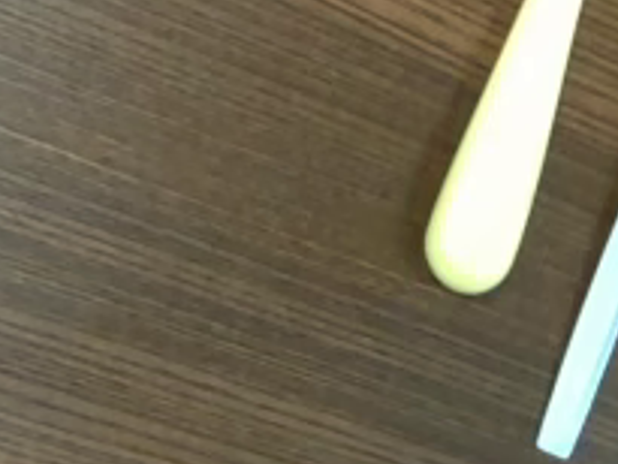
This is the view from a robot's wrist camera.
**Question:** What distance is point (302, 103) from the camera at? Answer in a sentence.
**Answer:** Its depth is about 22.4 cm.

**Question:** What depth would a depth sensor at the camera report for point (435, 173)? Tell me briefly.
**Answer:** About 23.0 cm from the camera.

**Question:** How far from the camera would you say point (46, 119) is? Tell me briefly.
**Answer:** Estimated at 21.0 cm.

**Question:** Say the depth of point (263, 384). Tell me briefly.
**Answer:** 21.7 cm from the camera.

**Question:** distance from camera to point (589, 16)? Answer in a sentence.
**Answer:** I'd say 24.3 cm.

